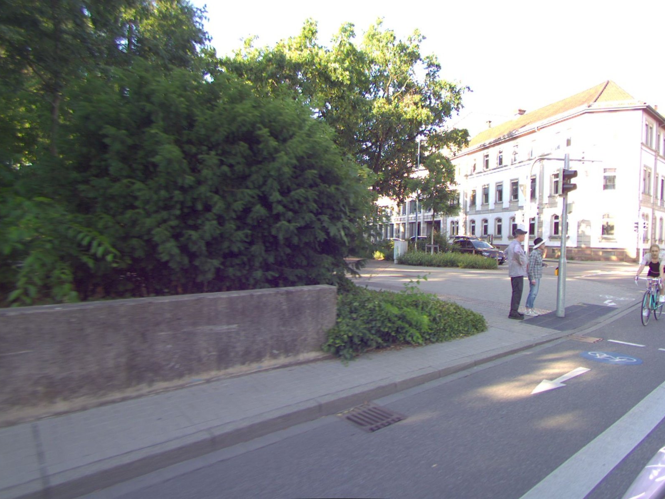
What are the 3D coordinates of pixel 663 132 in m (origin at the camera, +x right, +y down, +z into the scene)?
(30.06, -10.18, 36.63)

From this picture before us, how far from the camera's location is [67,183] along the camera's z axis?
4.95m

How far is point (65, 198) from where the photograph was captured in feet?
16.0

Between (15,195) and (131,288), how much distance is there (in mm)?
1903

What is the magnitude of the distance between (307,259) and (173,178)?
2.05m

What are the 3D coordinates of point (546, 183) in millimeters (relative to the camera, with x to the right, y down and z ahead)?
(19996, -5941, 38045)

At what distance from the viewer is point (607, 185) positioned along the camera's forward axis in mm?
33325

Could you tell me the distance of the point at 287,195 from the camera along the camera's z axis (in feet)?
17.4

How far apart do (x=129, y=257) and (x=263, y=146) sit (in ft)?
6.69

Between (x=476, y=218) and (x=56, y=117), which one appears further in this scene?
(x=476, y=218)

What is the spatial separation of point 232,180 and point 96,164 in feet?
5.39

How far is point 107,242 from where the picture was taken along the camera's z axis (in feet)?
14.7

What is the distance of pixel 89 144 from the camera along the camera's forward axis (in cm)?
510

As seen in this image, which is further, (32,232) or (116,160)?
(116,160)

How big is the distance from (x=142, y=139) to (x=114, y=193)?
752 mm

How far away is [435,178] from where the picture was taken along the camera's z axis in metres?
23.1

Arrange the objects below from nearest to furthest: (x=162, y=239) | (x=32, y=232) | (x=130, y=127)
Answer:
1. (x=32, y=232)
2. (x=162, y=239)
3. (x=130, y=127)

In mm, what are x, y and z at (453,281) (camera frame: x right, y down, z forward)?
(4113, 1058, 13958)

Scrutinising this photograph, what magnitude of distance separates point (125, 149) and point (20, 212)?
1386 mm

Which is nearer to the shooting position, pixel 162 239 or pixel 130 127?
pixel 162 239

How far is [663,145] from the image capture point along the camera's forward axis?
36777 millimetres

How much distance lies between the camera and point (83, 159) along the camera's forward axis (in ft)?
17.6

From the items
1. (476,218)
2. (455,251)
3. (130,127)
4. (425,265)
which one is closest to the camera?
(130,127)
